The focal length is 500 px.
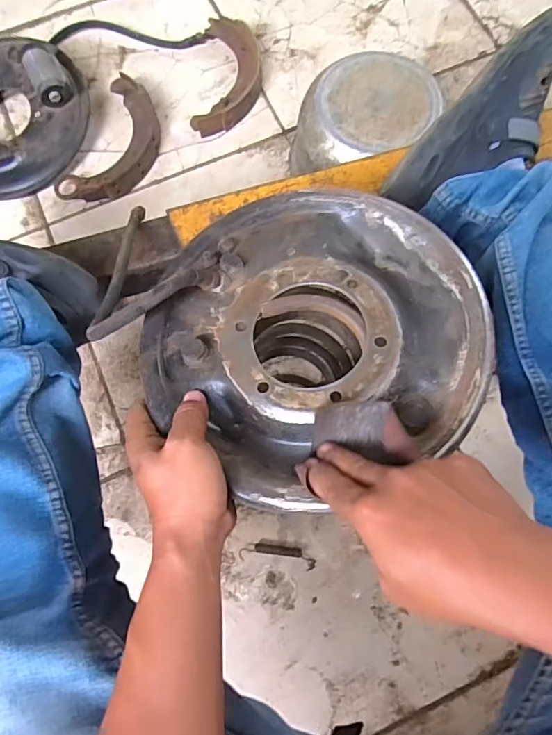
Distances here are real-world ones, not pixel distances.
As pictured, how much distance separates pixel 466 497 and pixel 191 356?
0.23 metres

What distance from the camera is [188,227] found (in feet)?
1.89

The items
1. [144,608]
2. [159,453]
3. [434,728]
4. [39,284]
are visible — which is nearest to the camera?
[144,608]

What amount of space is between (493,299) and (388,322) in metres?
0.14

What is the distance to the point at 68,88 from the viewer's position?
2.512 feet

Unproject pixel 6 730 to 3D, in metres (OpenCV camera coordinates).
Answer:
(-0.158, 0.213, 0.295)

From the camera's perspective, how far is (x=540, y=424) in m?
0.42

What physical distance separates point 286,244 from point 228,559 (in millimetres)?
409

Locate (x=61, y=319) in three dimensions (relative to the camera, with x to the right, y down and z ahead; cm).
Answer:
(-21.4, -4.8, 50.4)

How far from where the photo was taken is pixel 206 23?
84.9 cm

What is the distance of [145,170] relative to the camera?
78.1 centimetres

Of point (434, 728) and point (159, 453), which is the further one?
point (434, 728)

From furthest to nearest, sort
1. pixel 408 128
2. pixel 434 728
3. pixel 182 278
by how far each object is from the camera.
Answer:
1. pixel 408 128
2. pixel 434 728
3. pixel 182 278

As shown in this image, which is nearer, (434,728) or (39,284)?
(39,284)

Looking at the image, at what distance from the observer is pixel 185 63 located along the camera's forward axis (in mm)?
841

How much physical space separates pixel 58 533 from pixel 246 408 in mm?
174

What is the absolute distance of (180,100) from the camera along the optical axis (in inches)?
32.51

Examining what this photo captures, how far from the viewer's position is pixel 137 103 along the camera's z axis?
2.578 feet

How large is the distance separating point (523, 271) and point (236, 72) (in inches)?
24.16

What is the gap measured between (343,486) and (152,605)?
0.14 meters

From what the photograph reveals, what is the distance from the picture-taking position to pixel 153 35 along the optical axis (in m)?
0.86

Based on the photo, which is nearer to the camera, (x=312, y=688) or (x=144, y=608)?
(x=144, y=608)

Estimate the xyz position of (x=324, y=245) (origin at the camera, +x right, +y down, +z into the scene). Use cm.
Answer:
(4.1, -10.4, 43.2)
